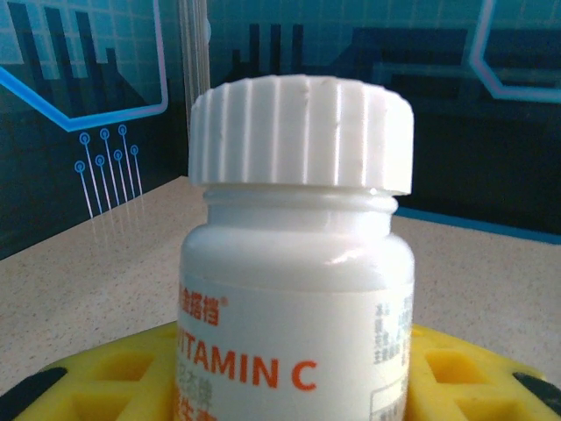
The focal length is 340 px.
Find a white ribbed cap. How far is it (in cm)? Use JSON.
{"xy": [294, 131], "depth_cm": 4.6}
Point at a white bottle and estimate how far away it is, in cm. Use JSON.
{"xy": [296, 275], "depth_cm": 4.5}
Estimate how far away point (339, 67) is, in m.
0.596
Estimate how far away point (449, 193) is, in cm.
60.0
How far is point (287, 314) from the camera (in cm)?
4.5
